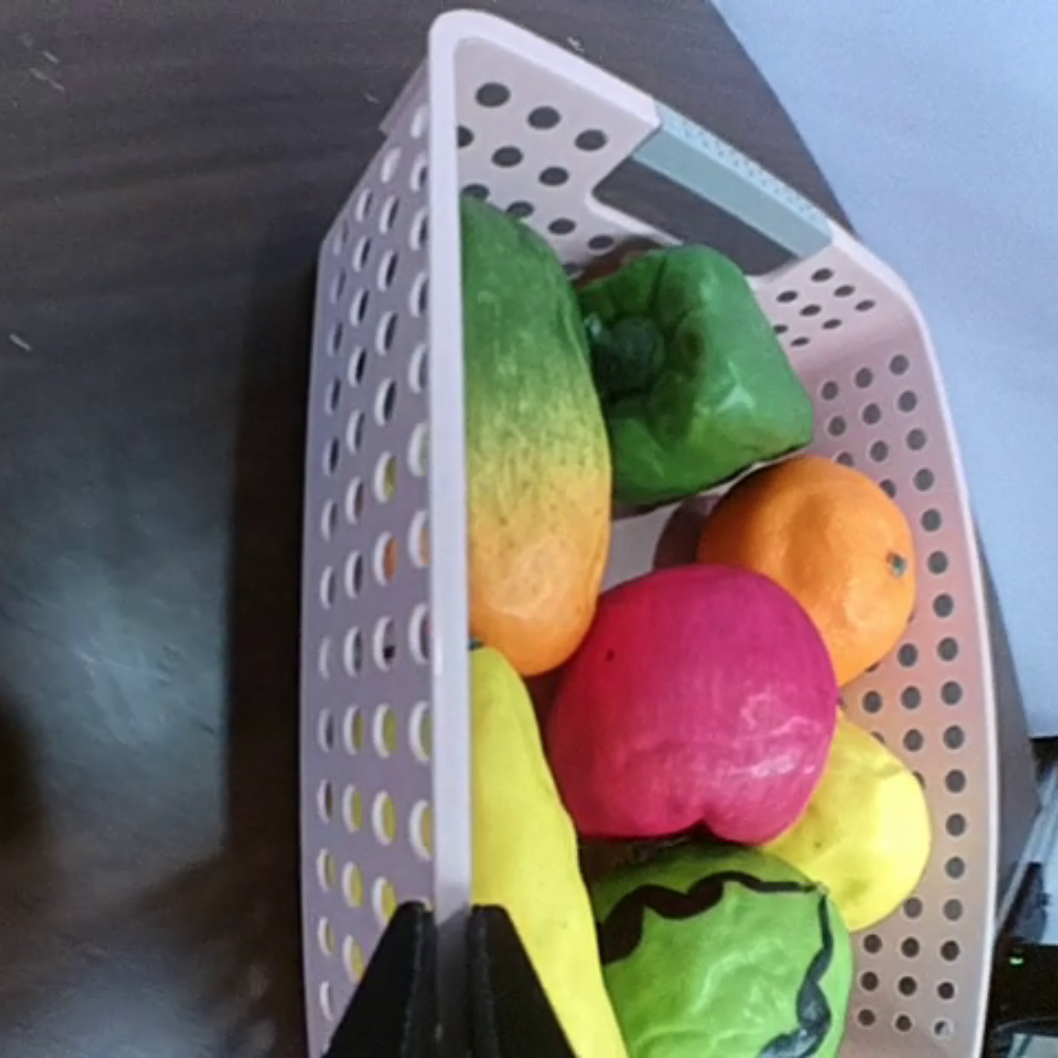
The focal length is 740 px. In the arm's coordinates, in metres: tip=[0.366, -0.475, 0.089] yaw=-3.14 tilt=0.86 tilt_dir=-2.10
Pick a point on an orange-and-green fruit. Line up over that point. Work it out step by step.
Orange-and-green fruit: pixel (536, 430)
Spot straight below the gripper: (337, 890)
Error right in the image ≈ 0.027 m
Error up in the image ≈ 0.088 m
Image right, in the arm's axes = (cos(yaw), sin(yaw)) = (cos(-3.14), sin(-3.14)) = (-1.000, -0.002)
Image up, in the arm's axes = (-sin(yaw), cos(yaw)) = (0.002, -1.000)
Move = error right × image right + error up × image up = 0.027 × (-1.000, -0.002) + 0.088 × (0.002, -1.000) = (-0.027, -0.088) m
New position = tip + move = (0.366, -0.475) + (-0.027, -0.088) = (0.339, -0.563) m
Distance to move = √((-0.027)² + (-0.088)²) = 0.092 m
Lined up already (within 0.02 m)? 0.092 ≥ 0.02, so no
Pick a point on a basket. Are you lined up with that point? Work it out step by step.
Basket: pixel (492, 89)
Spot straight below the gripper: (337, 890)
Error right in the image ≈ 0.007 m
Error up in the image ≈ 0.160 m
Image right, in the arm's axes = (cos(yaw), sin(yaw)) = (cos(-3.14), sin(-3.14)) = (-1.000, -0.002)
Image up, in the arm's axes = (-sin(yaw), cos(yaw)) = (0.002, -1.000)
Move = error right × image right + error up × image up = 0.007 × (-1.000, -0.002) + 0.160 × (0.002, -1.000) = (-0.007, -0.160) m
New position = tip + move = (0.366, -0.475) + (-0.007, -0.160) = (0.359, -0.635) m
Distance to move = √((-0.007)² + (-0.160)²) = 0.160 m
Lined up (within 0.02 m)? 0.160 ≥ 0.02, so no
